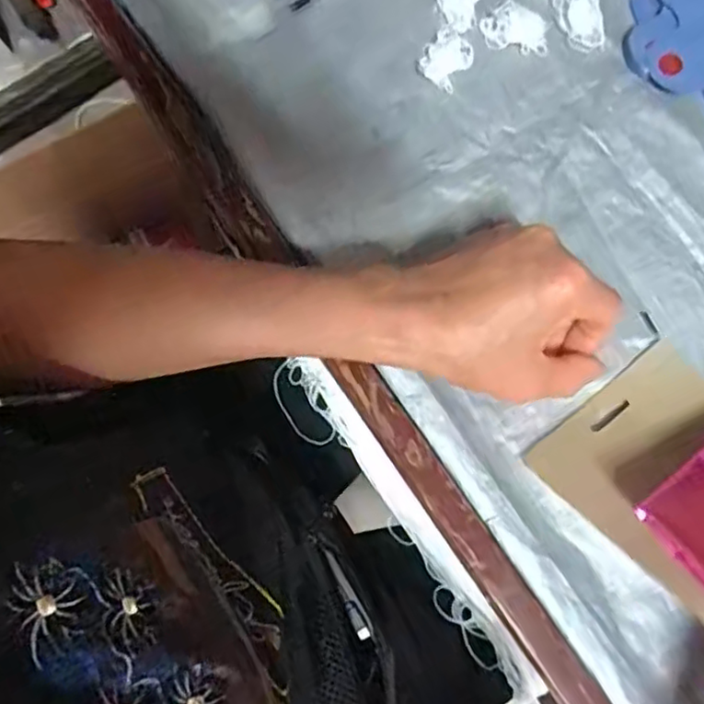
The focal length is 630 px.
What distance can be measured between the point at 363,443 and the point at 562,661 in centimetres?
25.9

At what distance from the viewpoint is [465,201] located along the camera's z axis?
390 mm

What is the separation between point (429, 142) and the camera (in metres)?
0.40

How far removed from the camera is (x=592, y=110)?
0.39 meters

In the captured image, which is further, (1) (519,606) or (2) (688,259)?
(2) (688,259)

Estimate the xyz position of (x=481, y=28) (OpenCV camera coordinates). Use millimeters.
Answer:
(84, -210, 402)

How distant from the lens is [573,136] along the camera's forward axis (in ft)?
1.28

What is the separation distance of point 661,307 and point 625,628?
183 millimetres

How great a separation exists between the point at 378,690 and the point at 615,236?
0.33 meters

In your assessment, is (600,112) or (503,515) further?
(600,112)

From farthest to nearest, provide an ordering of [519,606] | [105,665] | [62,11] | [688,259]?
[62,11], [688,259], [519,606], [105,665]

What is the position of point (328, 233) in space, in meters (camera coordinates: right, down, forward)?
(-0.014, -0.072, 0.381)

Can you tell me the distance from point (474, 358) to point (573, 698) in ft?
0.60

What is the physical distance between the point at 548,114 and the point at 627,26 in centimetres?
8.3

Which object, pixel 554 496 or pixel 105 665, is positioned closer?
pixel 105 665

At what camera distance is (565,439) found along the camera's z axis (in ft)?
1.17

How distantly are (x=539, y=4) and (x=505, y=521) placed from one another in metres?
0.33

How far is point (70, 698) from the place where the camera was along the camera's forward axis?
0.644 ft

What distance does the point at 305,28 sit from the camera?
0.41 metres

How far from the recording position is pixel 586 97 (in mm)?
395

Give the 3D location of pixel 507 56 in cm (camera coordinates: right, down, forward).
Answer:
(10.1, -19.1, 40.1)

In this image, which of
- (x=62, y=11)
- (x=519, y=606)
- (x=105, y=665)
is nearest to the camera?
(x=105, y=665)

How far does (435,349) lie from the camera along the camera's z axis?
0.30 meters
